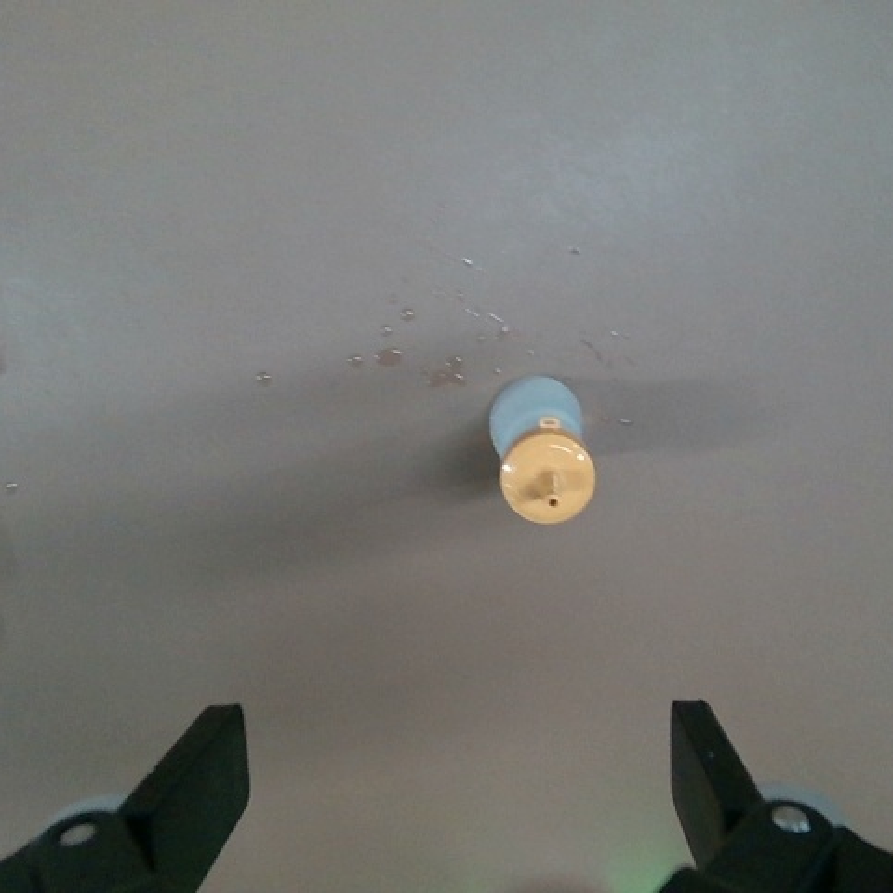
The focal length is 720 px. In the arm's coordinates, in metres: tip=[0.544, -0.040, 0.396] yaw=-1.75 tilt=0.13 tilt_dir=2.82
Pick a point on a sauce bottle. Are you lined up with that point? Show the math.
Sauce bottle: at (546, 456)
Where the gripper would land: (497, 405)
Error right in the image ≈ 0.030 m
Error up in the image ≈ -0.004 m
Image right, in the arm's axes = (cos(yaw), sin(yaw)) = (cos(-1.75), sin(-1.75)) = (-0.178, -0.984)
Image up, in the arm's axes = (-sin(yaw), cos(yaw)) = (0.984, -0.178)
Move = error right × image right + error up × image up = 0.030 × (-0.178, -0.984) + (-0.004) × (0.984, -0.178) = (-0.009, -0.029) m
New position = tip + move = (0.544, -0.040) + (-0.009, -0.029) = (0.535, -0.069) m
Distance to move = √((-0.009)² + (-0.029)²) = 0.030 m
Lined up (within 0.02 m)? 0.030 ≥ 0.02, so no
